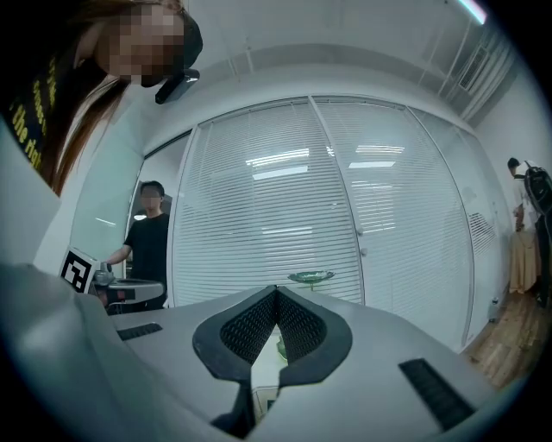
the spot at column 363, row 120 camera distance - 74.2 centimeters.
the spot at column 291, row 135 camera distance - 78.6 centimeters.
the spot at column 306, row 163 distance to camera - 71.3 centimeters.
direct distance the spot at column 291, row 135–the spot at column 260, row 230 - 65.9 centimeters.
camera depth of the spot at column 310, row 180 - 68.2 centimeters.
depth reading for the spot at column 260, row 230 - 65.6 centimeters.
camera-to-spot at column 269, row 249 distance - 62.7 centimeters.
